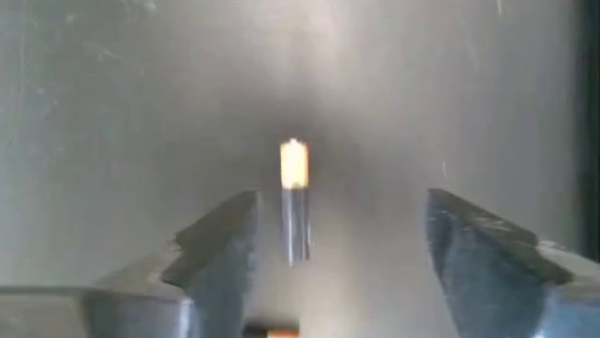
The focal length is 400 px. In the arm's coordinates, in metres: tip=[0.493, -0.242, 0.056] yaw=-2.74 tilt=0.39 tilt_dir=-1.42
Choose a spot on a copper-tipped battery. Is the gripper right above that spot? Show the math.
Copper-tipped battery: at (295, 181)
Going straight down, the gripper lands at: (317, 186)
Error right in the image ≈ -0.010 m
Error up in the image ≈ 0.002 m
Image right, in the arm's axes = (cos(yaw), sin(yaw)) = (cos(-2.74), sin(-2.74)) = (-0.920, -0.391)
Image up, in the arm's axes = (-sin(yaw), cos(yaw)) = (0.391, -0.920)
Move = error right × image right + error up × image up = -0.010 × (-0.920, -0.391) + 0.002 × (0.391, -0.920) = (0.010, 0.002) m
Goal = tip + move = (0.493, -0.242) + (0.010, 0.002) = (0.503, -0.240) m
Length of the move = √(0.010² + 0.002²) = 0.010 m
Lined up (within 0.02 m)? 0.010 < 0.02, so yes
